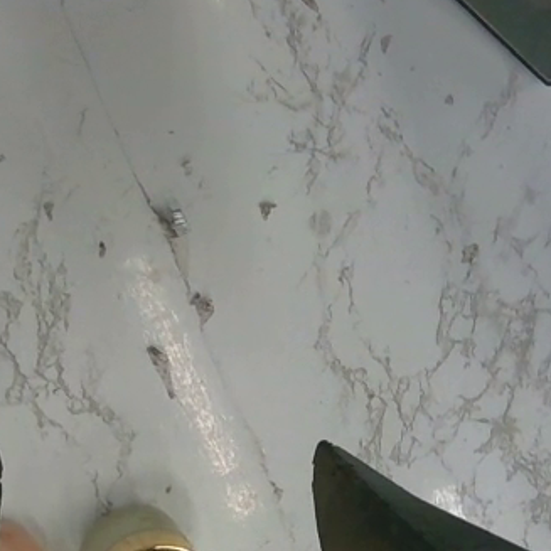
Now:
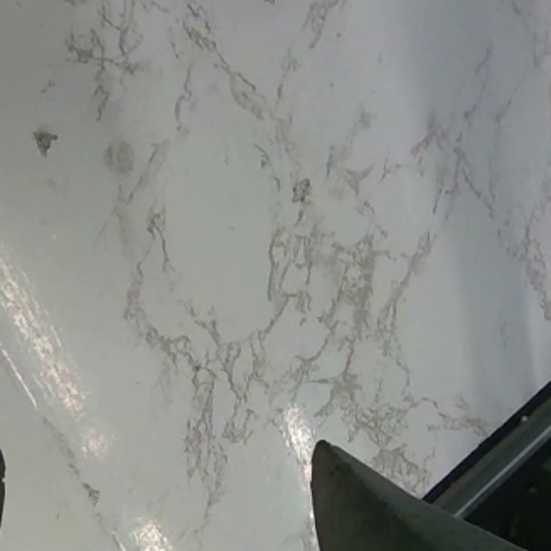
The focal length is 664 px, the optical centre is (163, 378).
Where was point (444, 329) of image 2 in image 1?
out of view
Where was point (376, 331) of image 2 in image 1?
[537, 380]
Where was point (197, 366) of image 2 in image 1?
[372, 394]
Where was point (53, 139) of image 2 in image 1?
[272, 207]
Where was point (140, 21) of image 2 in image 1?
[344, 121]
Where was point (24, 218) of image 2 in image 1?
[246, 265]
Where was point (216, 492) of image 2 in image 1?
hidden
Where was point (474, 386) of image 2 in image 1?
out of view
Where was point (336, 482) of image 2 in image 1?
on the gripper
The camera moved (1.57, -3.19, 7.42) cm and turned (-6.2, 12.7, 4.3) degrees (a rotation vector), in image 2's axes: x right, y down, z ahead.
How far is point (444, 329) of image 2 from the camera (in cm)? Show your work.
Same point in image 1: out of view, so can't triangulate
Estimated depth ≈ 39.5 cm
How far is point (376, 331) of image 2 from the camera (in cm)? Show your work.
Same point in image 1: (537, 380)
Lens distortion: small
Without the rotation = (537, 380) rotated by (6.2, -12.7, -4.3) degrees = (361, 290)
Shift in y = 290 − 331 = -41 px
Pixels from centre = 290 − 378 = -88 px
Depth = (focal length × move down − pixels from centre × move ahead) ÷ shift = (664 × (-3.19) − (-88) × 7.42) ÷ (-41) = (-2118.16 − (-652.96)) ÷ (-41) = -1465.2 ÷ (-41) = 35.7 cm
